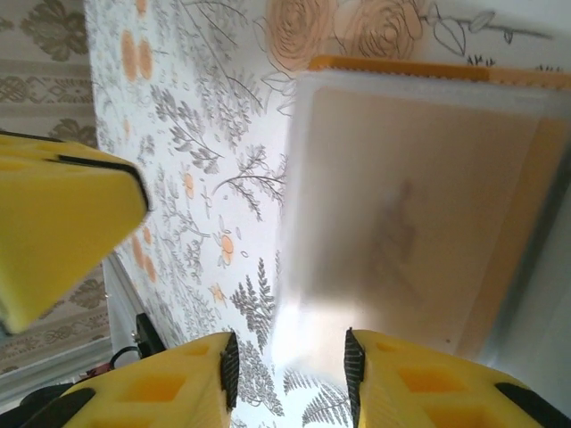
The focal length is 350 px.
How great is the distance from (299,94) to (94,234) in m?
0.09

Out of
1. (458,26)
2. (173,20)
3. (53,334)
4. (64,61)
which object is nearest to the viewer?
(458,26)

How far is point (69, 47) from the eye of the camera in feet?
1.41

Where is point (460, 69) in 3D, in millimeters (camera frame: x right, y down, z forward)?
(45, -37, 89)

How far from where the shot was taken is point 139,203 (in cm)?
9.1

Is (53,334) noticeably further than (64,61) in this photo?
Yes

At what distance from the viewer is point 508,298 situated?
8.6 centimetres

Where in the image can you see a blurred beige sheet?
[410,232]

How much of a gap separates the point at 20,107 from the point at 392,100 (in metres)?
0.50

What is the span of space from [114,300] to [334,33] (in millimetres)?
562

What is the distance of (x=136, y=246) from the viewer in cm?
38.4

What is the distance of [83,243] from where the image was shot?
7.9 centimetres

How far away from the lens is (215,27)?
0.580 ft

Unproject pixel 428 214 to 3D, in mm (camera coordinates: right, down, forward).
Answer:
(38, 0, 93)

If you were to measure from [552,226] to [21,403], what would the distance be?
15.20 inches

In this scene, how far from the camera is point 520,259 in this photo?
0.267 feet

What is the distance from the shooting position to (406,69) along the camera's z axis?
101 mm

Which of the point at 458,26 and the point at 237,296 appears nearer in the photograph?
the point at 458,26
